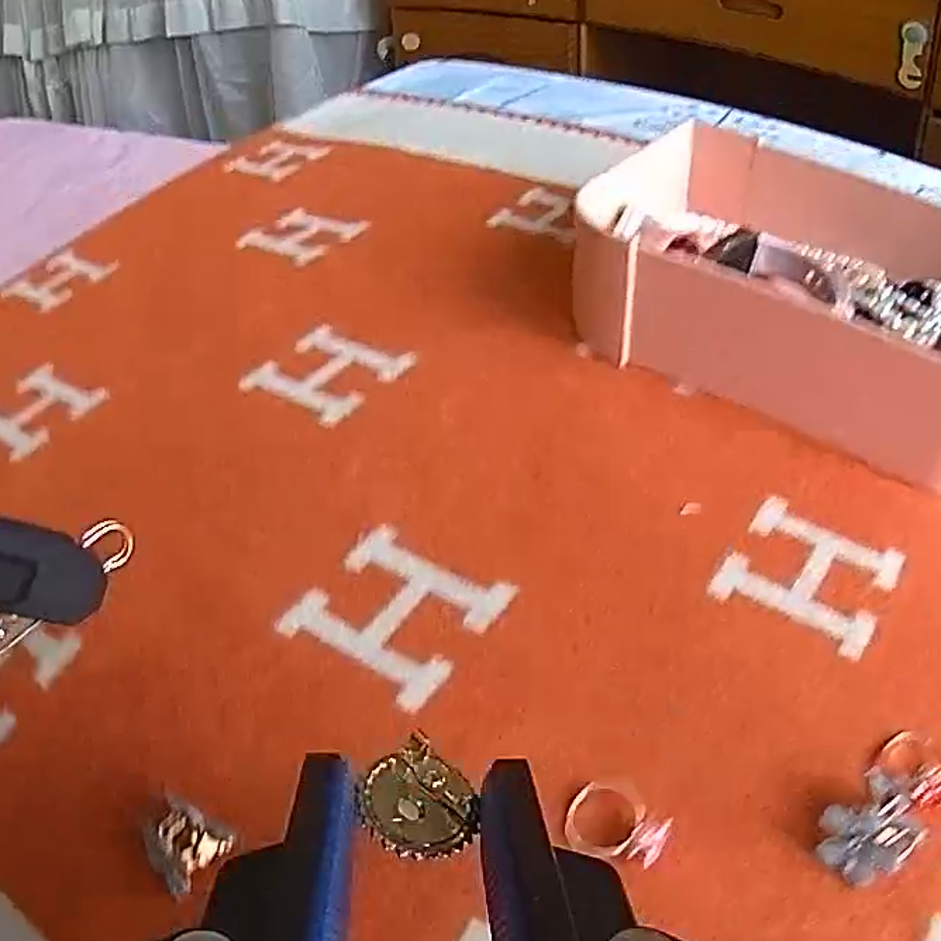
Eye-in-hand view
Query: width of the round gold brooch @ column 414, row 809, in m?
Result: Maybe 0.017 m.
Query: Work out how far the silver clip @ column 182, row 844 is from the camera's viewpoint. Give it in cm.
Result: Estimated at 17.6 cm.
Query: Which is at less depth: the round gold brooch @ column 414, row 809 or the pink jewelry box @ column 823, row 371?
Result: Pretty sure it's the round gold brooch.
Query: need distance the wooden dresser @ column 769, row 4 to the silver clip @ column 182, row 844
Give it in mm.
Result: I'd say 1153 mm.
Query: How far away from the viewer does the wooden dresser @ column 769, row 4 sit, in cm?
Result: 85.3 cm or so.
